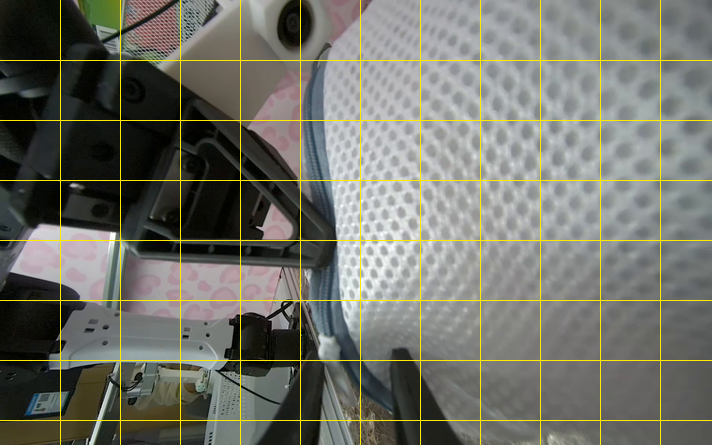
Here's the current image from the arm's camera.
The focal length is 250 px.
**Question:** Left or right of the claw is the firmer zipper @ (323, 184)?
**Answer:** left

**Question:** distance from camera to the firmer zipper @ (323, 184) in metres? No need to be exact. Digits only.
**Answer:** 0.09

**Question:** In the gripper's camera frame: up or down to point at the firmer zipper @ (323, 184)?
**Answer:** up

